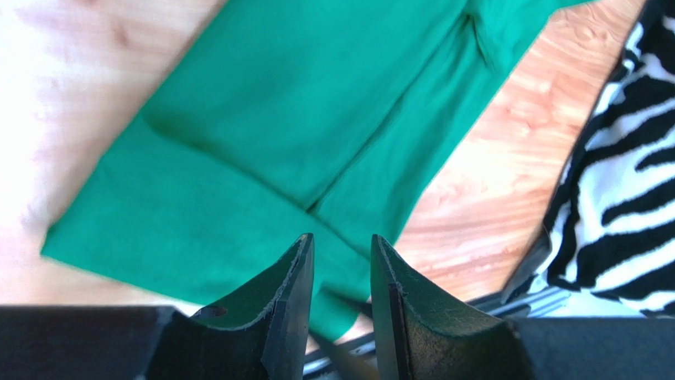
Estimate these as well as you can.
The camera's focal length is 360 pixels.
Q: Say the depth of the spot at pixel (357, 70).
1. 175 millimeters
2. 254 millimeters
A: 2. 254 millimeters
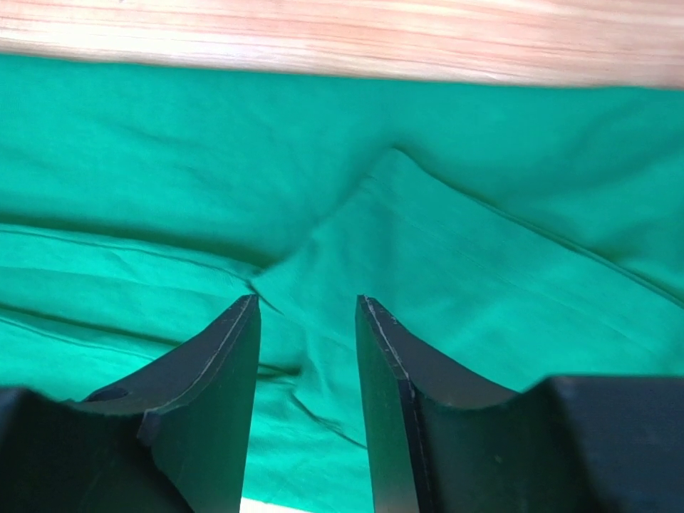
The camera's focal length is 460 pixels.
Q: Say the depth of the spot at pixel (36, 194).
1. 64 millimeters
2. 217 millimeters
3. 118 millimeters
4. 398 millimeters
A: 2. 217 millimeters
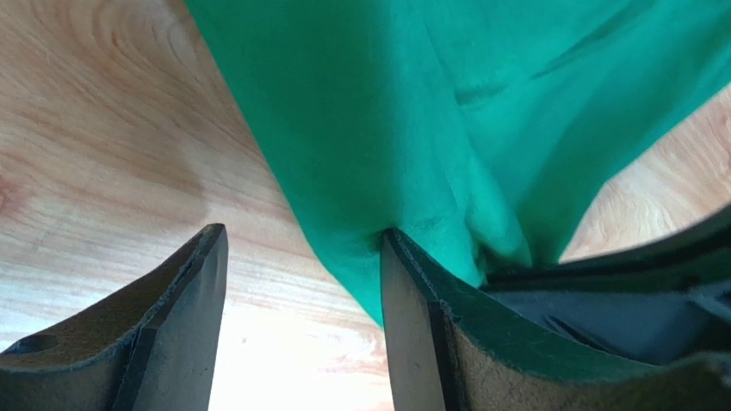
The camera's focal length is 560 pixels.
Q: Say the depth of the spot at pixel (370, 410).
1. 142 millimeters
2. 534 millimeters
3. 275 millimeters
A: 3. 275 millimeters
